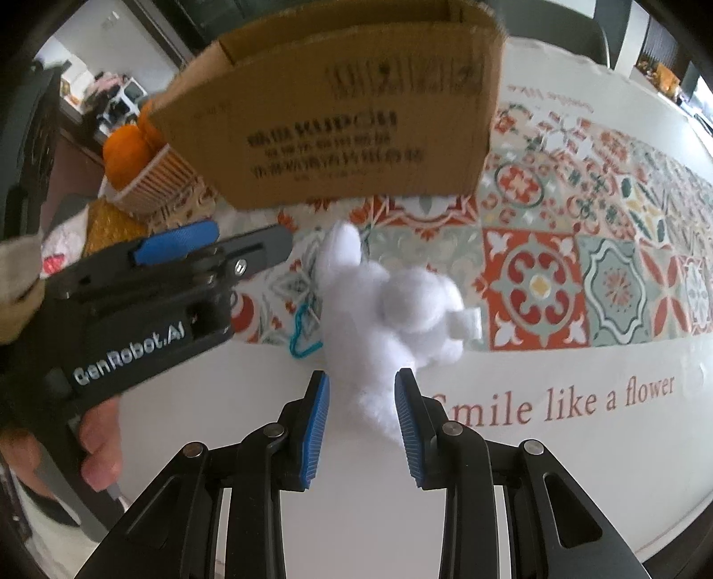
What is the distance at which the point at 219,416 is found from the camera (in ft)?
0.701

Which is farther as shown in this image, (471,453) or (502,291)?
(502,291)

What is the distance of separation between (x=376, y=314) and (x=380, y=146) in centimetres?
11.2

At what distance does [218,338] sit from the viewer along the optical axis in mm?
67

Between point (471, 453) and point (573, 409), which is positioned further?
point (573, 409)

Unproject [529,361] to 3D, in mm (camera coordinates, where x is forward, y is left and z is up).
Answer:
(173, -125, -40)

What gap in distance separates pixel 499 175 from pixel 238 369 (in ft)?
0.969

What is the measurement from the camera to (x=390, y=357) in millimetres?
147

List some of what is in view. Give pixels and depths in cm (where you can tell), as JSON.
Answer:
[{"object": "white plush toy", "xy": [392, 307], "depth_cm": 14.3}, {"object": "tabletop", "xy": [579, 467]}]

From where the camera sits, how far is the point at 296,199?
0.233m

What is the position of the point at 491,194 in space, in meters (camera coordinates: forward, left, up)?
(0.208, -0.115, 0.099)

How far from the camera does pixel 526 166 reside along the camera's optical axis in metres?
0.207

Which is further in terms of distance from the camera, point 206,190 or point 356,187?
point 206,190

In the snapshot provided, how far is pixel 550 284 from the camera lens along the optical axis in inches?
7.14

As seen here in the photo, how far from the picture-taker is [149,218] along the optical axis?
0.307m

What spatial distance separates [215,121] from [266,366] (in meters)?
0.191

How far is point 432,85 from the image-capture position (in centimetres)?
10.7

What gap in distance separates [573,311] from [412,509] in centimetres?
20.0
